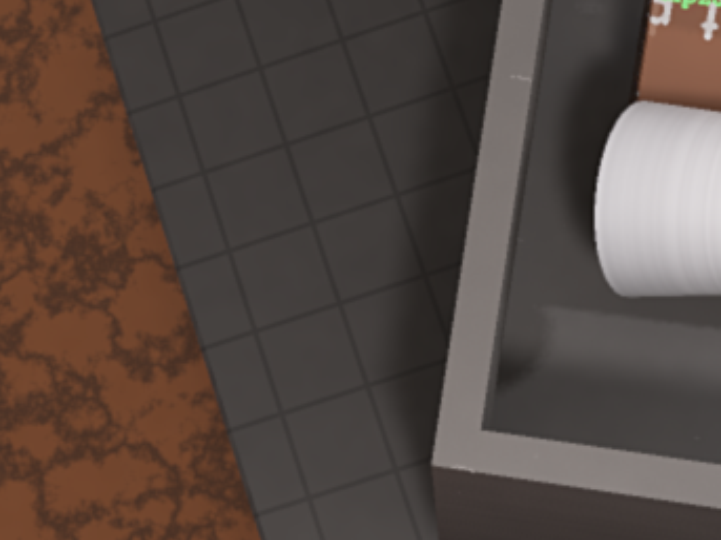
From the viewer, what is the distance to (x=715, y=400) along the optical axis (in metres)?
0.74

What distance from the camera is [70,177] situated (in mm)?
1609

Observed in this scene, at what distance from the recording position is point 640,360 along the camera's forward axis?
29.24 inches

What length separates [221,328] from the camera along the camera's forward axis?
758mm

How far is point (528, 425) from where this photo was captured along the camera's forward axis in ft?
2.42

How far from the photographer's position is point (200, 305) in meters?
0.76

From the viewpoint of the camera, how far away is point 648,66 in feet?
2.20
